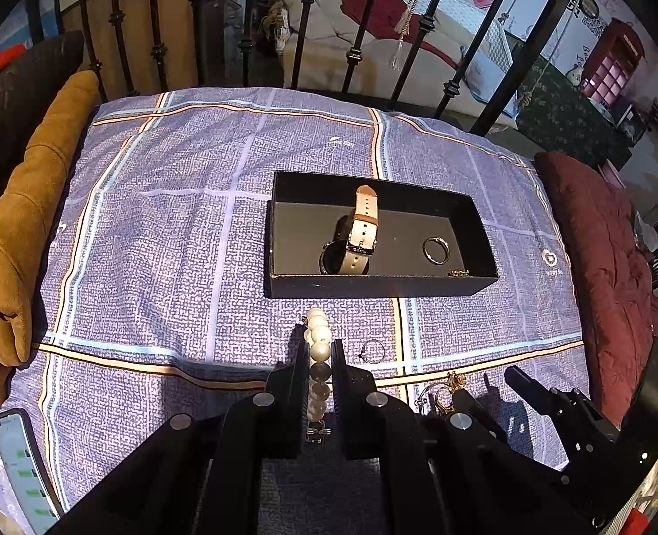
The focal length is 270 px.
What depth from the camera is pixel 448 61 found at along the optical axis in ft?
3.143

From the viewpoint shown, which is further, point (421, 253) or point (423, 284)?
point (421, 253)

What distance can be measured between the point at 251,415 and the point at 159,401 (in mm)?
127

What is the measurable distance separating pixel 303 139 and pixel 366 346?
233 millimetres

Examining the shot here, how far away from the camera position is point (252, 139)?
27.1 cm

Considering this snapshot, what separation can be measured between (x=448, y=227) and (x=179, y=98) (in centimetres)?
39.6

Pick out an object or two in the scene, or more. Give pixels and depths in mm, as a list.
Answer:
- bedspread (167, 253): 196 mm
- black box (379, 284): 199 mm

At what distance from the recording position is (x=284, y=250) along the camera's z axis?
8.86 inches

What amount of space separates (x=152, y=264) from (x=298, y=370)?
0.541 feet

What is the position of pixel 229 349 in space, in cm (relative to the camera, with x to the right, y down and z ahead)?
(-7.1, 5.8, 17.8)

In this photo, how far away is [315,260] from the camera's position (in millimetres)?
228

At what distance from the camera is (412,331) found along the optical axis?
8.61 inches

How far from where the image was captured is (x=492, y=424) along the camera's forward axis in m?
0.130

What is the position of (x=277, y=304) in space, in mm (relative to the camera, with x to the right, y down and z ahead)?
(-39, 28, 205)

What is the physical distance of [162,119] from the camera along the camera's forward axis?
0.269m

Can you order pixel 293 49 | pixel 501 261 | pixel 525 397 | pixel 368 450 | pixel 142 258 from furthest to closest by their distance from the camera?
pixel 293 49, pixel 501 261, pixel 142 258, pixel 525 397, pixel 368 450

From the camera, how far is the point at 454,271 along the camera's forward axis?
0.253 m
